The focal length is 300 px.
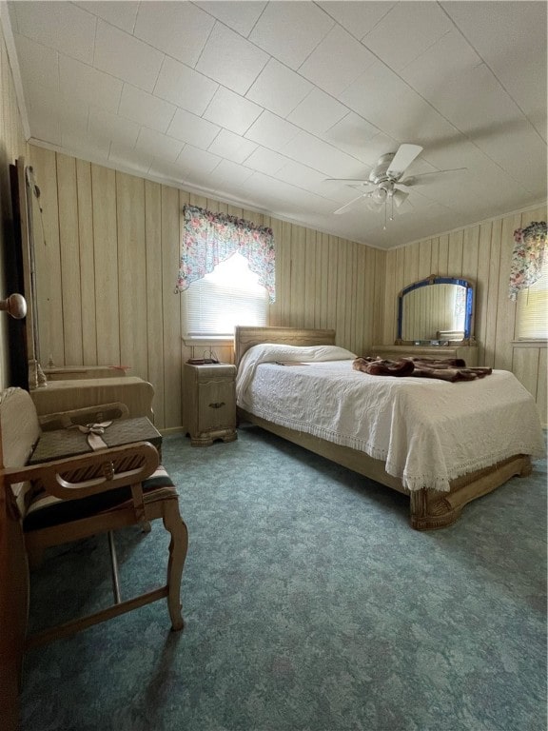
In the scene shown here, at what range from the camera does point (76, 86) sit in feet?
5.88

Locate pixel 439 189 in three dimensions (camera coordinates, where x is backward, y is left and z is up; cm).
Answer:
(-299, -165, 176)

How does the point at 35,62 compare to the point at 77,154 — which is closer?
the point at 35,62

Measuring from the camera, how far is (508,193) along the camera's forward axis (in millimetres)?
3088

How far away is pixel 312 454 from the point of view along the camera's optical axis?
8.55 ft

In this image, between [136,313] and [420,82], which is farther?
[136,313]

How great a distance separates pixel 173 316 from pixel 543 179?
3807 mm

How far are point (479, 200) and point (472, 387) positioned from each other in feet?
8.29

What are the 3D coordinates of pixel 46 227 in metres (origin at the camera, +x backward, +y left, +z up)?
(-2.38, 1.82, 1.10)

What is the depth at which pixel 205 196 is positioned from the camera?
3148mm

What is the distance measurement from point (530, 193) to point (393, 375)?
9.28 feet

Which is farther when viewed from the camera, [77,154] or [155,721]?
[77,154]

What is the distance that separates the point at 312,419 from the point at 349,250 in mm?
3222

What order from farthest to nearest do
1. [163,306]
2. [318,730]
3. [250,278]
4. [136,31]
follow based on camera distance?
[250,278], [163,306], [136,31], [318,730]

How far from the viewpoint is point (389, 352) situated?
454cm

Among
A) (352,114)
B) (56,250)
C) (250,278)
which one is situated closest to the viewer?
(352,114)

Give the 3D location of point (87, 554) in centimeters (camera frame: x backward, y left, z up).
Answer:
(-136, 85, -86)

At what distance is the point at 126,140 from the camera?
2.30 m

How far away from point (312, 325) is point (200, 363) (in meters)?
1.80

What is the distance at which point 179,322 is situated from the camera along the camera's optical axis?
3080 mm

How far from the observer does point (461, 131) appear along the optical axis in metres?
2.17

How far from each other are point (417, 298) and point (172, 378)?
12.1 feet

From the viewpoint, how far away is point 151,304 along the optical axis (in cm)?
290
